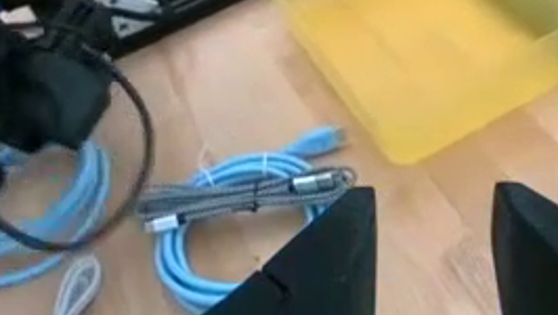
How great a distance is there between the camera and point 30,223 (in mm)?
591

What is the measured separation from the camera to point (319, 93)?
0.597 metres

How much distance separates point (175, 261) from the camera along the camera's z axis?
502 mm

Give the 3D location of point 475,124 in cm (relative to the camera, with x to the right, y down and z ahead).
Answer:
(15.3, -2.5, 51.3)

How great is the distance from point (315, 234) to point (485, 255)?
0.394 m

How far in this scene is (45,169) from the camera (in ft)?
2.074

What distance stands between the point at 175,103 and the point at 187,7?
0.127 m

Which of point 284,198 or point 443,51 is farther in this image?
point 443,51

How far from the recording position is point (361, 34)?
0.629 metres

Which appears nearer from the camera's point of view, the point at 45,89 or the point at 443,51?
the point at 45,89

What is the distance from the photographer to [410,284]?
1.495ft

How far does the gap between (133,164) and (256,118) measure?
0.112 meters

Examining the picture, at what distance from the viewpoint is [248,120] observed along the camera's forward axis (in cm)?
59.9

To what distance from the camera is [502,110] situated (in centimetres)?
51.5

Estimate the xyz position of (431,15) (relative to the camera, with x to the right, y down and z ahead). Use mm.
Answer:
(144, -133, 620)

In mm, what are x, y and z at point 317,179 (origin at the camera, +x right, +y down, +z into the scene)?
(30, 15, 499)

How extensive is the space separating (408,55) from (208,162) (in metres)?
0.196

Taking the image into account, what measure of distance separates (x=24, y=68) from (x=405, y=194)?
281 millimetres

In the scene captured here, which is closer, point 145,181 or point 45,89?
point 45,89

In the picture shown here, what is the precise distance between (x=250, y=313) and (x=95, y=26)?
0.507 m

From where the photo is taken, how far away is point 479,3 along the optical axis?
1.989 ft
